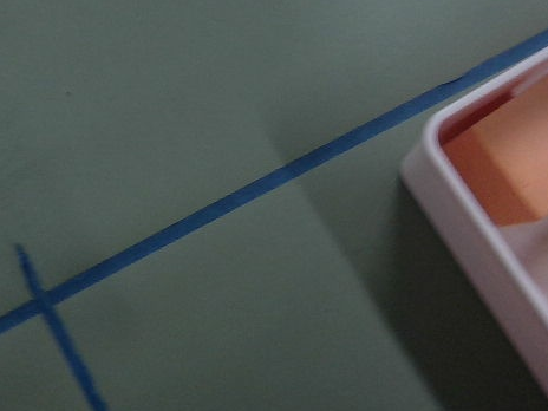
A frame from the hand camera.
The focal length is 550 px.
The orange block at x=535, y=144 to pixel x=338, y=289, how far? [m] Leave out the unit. 0.139
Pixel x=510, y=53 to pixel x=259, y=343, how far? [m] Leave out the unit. 0.245
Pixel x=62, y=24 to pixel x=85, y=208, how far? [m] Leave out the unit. 0.121
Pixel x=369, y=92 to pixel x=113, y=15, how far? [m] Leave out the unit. 0.172
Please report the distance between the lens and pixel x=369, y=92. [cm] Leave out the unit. 35.3
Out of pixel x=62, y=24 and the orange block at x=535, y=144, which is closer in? orange block at x=535, y=144
